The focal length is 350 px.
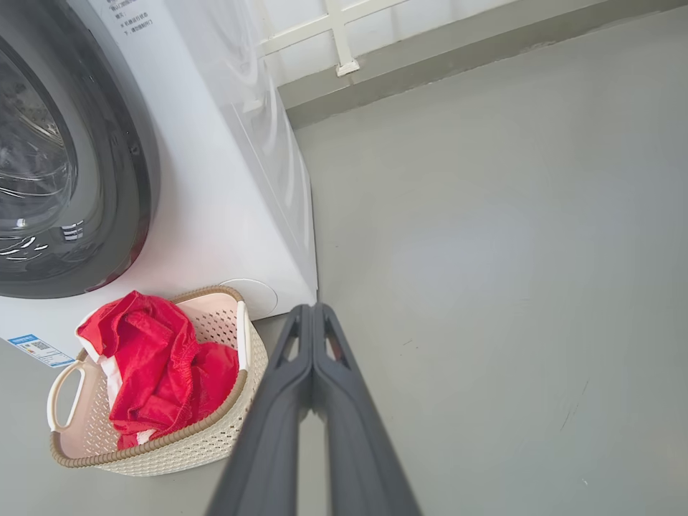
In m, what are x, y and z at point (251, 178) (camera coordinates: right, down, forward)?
(-0.106, -0.091, 0.392)

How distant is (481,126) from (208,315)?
2.440 ft

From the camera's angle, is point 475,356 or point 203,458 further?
point 475,356

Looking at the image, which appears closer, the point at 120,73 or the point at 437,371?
the point at 120,73

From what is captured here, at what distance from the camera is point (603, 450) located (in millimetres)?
362

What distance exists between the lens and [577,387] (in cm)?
41.1

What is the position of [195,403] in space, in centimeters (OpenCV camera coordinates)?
(-19.0, 18.8, 42.4)

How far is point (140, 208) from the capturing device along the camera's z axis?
353mm

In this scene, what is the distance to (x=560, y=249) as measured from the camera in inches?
21.71

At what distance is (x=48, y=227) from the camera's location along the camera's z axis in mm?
379

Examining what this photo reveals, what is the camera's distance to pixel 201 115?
13.13 inches

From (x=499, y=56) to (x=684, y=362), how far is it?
0.974 metres

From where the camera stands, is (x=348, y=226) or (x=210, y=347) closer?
(x=210, y=347)

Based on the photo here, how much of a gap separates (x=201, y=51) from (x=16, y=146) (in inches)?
10.03

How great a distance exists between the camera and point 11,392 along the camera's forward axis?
0.647m

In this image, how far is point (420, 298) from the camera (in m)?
0.552

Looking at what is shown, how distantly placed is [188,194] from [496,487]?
0.453m

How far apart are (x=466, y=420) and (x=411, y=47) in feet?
3.648

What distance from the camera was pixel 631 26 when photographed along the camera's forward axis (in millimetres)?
1030

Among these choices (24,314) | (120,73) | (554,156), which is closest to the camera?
(120,73)

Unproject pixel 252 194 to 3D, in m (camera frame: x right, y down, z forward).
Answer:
(-0.108, -0.074, 0.405)

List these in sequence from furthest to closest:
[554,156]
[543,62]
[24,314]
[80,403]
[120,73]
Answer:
[543,62] → [554,156] → [24,314] → [80,403] → [120,73]

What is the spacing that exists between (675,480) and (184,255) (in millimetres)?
570
